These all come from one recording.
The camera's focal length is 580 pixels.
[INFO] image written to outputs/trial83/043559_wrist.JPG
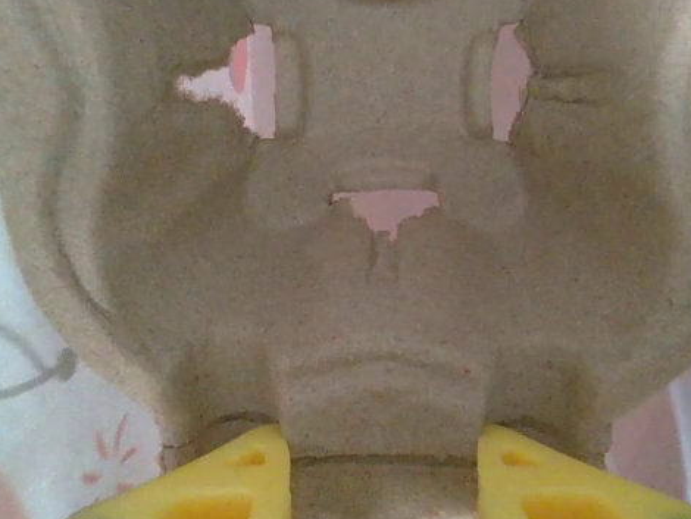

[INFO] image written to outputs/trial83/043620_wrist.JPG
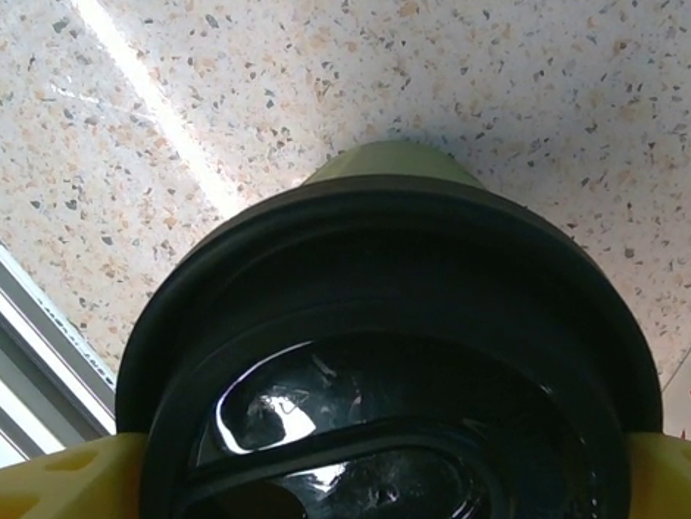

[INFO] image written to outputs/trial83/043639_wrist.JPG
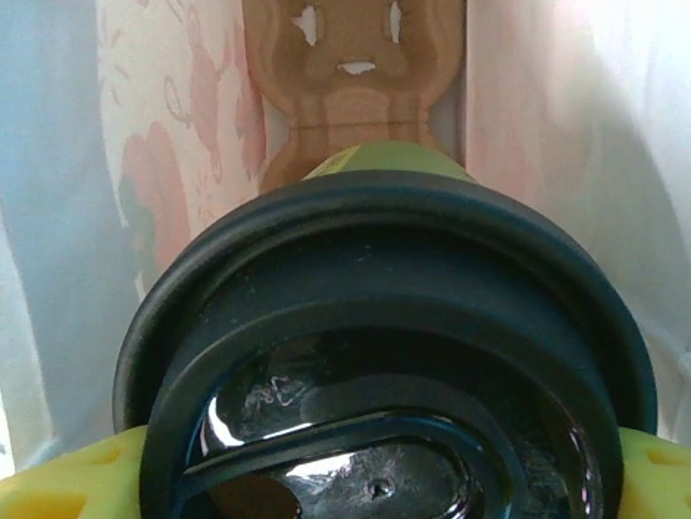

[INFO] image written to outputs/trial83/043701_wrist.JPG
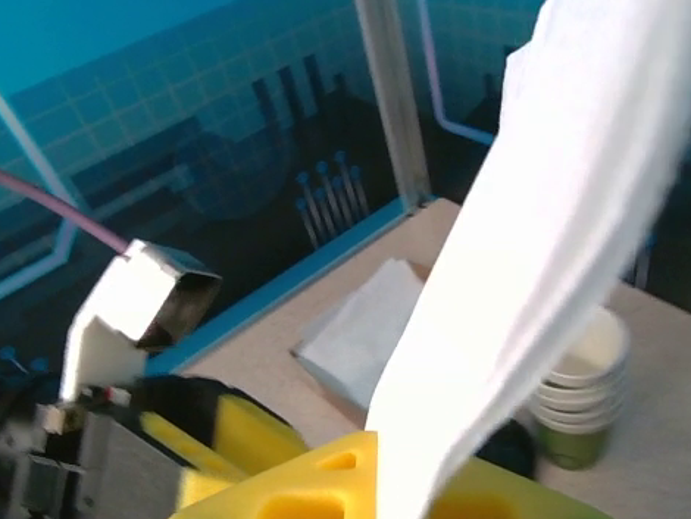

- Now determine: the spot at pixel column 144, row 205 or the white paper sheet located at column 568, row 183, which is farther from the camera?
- the spot at pixel column 144, row 205
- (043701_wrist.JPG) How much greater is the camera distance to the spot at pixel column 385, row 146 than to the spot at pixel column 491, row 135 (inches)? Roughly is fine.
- around 7 inches
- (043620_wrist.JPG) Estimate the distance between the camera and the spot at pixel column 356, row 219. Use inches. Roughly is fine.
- around 3 inches
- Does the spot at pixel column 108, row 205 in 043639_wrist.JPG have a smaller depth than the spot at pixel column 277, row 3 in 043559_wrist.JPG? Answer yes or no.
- no
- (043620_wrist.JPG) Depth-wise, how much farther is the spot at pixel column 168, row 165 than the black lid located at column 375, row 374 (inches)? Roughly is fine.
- around 4 inches
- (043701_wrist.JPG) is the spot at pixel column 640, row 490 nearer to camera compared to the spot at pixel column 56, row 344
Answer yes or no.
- yes
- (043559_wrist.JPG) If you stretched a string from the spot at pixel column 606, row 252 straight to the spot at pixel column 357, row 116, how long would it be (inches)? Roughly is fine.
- around 2 inches
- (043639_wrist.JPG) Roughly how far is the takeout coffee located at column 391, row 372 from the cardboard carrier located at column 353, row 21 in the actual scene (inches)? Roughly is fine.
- around 11 inches
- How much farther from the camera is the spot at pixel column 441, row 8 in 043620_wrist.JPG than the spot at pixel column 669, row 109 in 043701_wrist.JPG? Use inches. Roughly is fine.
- 5 inches
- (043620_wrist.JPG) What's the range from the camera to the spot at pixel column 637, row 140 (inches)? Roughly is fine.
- around 7 inches
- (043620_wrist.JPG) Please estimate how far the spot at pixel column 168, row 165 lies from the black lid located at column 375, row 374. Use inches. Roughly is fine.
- around 5 inches
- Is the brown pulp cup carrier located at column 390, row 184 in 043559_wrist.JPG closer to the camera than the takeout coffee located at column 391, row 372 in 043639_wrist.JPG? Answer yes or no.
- no
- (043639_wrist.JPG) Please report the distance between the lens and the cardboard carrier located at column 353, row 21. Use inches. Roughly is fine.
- around 12 inches
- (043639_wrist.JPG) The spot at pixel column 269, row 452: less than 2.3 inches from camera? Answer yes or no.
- no
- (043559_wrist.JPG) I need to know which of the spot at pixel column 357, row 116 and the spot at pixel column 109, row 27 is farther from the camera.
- the spot at pixel column 357, row 116
